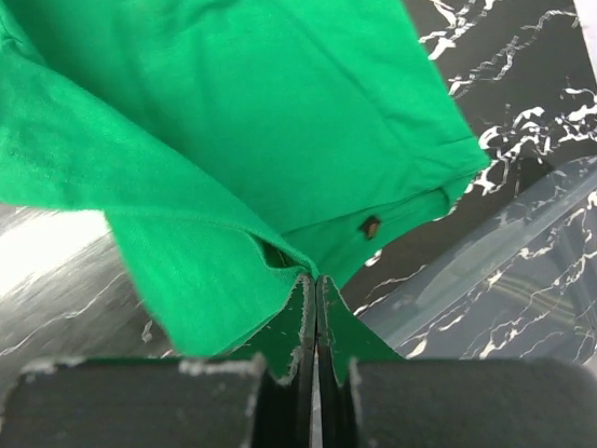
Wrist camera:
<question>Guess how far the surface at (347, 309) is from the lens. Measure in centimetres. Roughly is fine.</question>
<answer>11cm</answer>
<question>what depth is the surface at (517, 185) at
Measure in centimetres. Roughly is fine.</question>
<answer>37cm</answer>
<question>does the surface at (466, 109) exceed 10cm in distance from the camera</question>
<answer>Yes</answer>
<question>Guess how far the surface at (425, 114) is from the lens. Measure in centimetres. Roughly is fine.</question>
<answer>33cm</answer>
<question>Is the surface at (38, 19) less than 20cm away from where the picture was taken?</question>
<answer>No</answer>
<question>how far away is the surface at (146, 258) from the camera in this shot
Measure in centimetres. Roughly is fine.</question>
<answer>26cm</answer>
